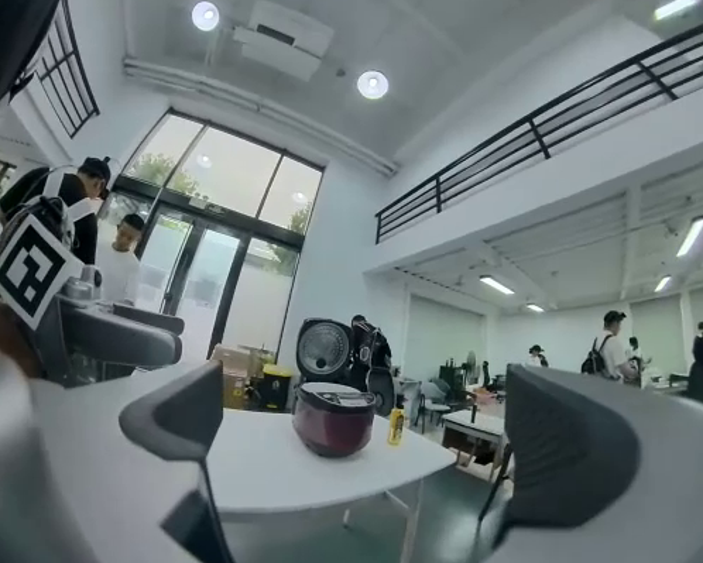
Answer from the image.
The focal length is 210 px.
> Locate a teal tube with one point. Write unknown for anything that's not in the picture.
unknown
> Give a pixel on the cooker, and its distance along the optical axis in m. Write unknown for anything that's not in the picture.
column 335, row 419, 0.57 m
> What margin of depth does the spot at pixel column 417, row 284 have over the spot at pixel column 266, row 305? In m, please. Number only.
1.21
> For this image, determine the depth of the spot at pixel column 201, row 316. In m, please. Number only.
2.80
